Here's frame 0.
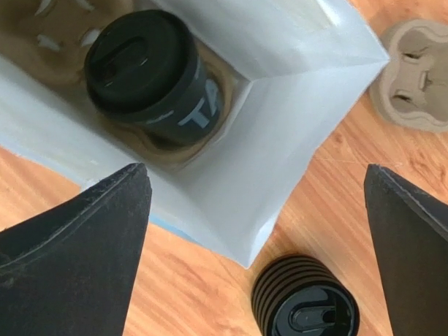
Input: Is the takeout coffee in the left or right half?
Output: Left.
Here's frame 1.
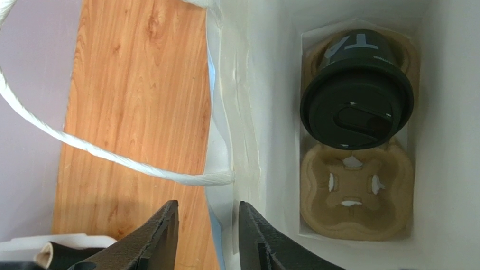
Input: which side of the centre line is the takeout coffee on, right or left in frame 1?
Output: Right.
